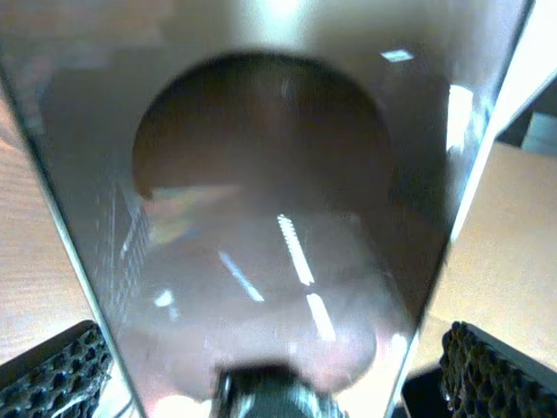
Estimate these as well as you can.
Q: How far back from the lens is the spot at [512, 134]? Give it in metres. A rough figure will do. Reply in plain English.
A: The spot at [512, 134] lies at roughly 0.81 m from the camera.
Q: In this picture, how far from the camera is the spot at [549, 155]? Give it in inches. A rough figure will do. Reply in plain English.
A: From the viewpoint of this photo, the spot at [549, 155] is 31 in away.
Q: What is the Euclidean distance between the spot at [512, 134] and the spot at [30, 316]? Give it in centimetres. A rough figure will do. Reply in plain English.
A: In the real scene, the spot at [512, 134] and the spot at [30, 316] are separated by 90 cm, point to point.
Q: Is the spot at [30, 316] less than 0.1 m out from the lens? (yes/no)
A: no
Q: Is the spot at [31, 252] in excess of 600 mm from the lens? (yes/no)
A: no
